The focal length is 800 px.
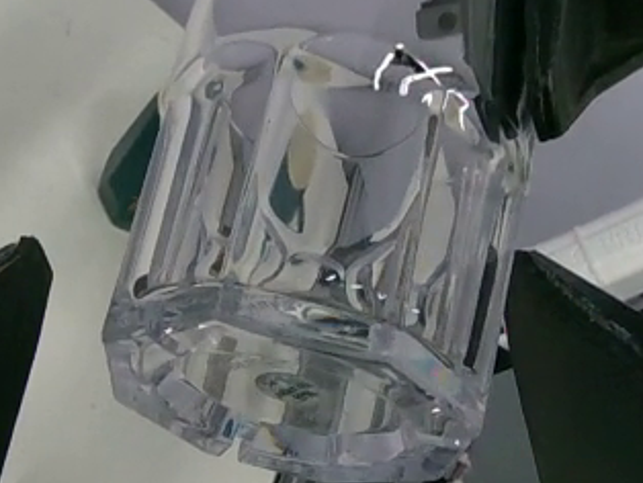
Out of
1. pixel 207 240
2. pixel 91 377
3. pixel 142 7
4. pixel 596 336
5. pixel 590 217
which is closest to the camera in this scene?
pixel 596 336

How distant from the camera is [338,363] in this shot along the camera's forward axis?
12.5 centimetres

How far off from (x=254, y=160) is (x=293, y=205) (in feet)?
0.04

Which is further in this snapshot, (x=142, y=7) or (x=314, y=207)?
(x=142, y=7)

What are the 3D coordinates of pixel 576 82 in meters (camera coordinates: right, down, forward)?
(0.051, -0.032, 0.160)

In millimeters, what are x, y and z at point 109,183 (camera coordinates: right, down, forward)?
(-154, -43, 579)

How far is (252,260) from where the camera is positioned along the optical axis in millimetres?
124

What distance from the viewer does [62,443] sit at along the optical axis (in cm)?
49.2

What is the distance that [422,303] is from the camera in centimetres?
12.8

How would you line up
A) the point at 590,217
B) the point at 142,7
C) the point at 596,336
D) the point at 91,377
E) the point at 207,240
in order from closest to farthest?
1. the point at 596,336
2. the point at 207,240
3. the point at 91,377
4. the point at 142,7
5. the point at 590,217

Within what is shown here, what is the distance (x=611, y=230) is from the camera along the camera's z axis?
0.54 metres

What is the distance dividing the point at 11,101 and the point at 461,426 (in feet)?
1.80

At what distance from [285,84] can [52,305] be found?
44.0cm

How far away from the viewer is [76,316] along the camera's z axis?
1.780 feet

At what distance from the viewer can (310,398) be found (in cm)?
13.3

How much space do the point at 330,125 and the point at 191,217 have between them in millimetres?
27

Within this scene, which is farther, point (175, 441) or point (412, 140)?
point (175, 441)

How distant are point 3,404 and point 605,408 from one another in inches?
3.62

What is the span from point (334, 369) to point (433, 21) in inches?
2.54

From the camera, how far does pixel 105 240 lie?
590 mm

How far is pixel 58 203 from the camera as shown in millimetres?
579

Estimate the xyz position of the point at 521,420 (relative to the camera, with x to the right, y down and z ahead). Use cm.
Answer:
(19.7, 17.6, 81.4)

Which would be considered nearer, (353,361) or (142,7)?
(353,361)
